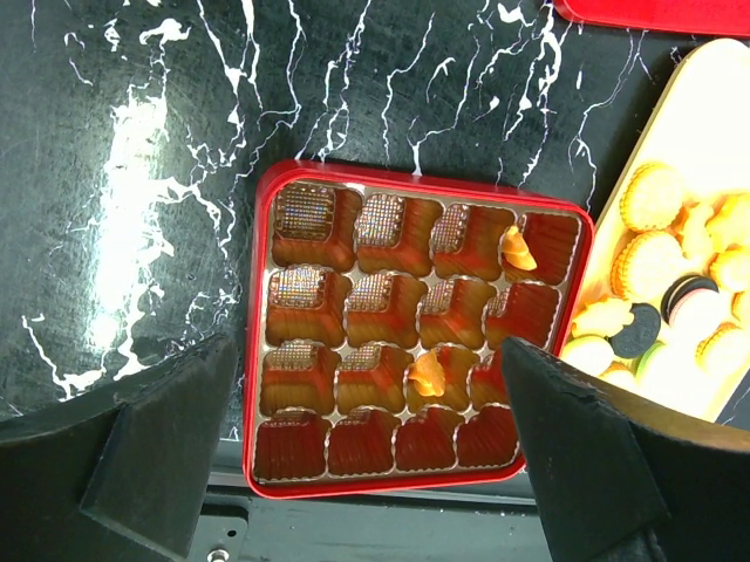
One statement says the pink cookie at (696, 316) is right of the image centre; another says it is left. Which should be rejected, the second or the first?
the second
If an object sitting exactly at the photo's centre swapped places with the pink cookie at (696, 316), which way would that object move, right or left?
right
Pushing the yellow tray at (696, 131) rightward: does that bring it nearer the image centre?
no
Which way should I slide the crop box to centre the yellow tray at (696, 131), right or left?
right
